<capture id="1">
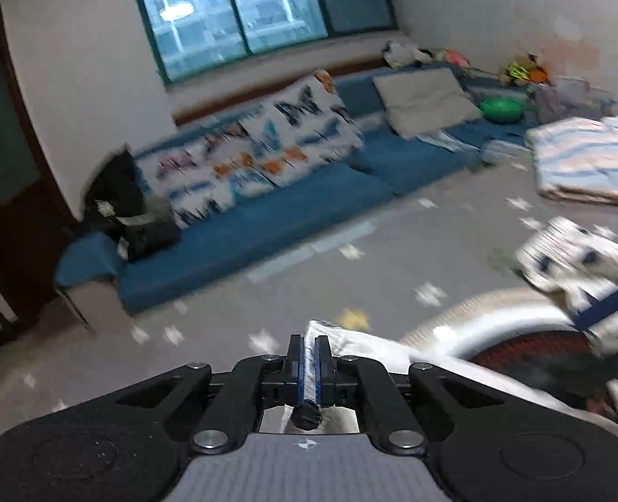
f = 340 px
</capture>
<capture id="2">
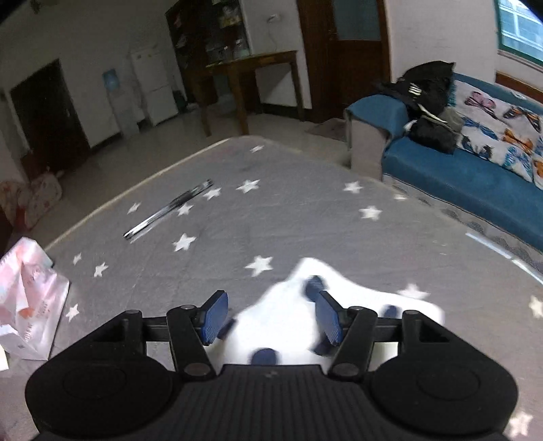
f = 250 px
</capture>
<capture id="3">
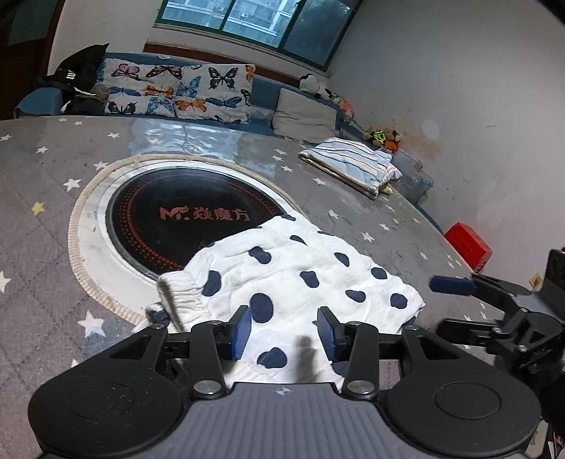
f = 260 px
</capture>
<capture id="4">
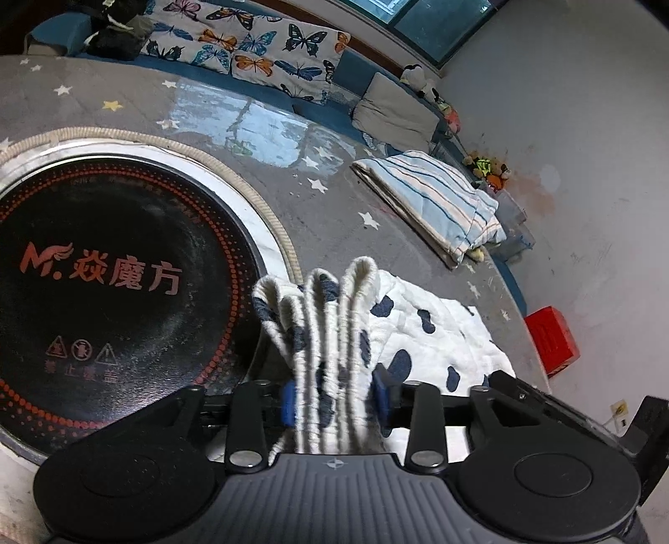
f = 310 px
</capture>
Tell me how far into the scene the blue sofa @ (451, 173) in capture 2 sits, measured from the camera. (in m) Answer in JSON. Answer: {"estimate_m": 0.8}
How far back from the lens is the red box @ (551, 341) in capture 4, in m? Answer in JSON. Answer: {"estimate_m": 1.2}
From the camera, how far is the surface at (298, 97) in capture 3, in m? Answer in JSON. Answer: {"estimate_m": 2.0}
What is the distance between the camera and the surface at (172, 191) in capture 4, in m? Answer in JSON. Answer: {"estimate_m": 0.2}
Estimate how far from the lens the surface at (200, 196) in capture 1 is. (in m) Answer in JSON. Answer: {"estimate_m": 1.5}
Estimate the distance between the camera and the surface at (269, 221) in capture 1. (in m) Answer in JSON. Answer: {"estimate_m": 1.3}
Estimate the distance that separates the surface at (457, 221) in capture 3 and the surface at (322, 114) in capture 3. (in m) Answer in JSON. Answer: {"estimate_m": 1.4}
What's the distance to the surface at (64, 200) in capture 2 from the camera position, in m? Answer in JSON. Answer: {"estimate_m": 2.3}
